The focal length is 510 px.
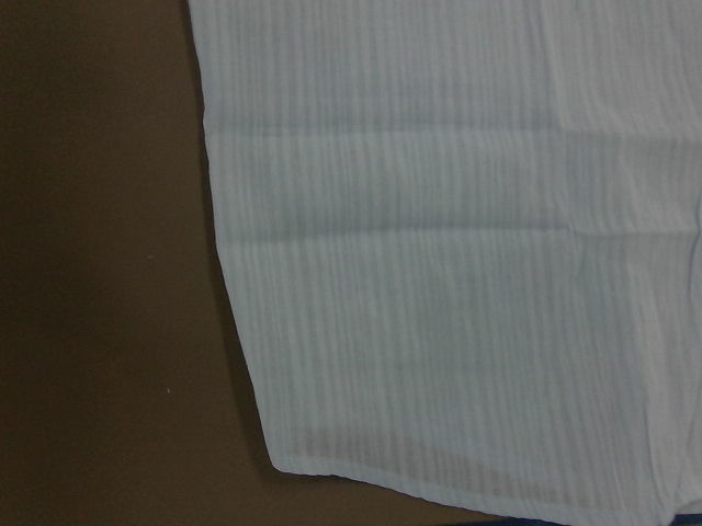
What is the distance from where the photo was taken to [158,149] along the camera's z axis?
19.9 centimetres

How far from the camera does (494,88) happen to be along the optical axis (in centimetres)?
21.3

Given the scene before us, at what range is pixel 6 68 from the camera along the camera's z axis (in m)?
0.19

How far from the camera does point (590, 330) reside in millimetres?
215

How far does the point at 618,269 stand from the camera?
217 millimetres

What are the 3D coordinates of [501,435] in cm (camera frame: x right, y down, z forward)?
(6.2, 7.0, 20.9)

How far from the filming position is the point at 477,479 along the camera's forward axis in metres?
0.21

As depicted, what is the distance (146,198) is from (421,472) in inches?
6.06

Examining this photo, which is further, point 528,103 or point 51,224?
point 528,103

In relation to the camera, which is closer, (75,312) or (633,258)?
(75,312)

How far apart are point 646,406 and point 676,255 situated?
66mm

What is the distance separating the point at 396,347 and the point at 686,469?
13.8 centimetres

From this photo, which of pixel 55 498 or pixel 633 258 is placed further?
pixel 633 258

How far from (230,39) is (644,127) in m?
0.18

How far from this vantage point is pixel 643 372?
0.22 meters

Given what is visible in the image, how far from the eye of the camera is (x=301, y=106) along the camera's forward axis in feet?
0.67

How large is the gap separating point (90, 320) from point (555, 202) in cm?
19.3

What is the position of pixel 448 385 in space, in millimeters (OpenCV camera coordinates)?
(39, 49, 208)

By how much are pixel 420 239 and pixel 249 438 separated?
0.10 metres

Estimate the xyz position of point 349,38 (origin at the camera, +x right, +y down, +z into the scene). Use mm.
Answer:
(-1, -92, 207)

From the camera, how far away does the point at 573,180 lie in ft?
0.71
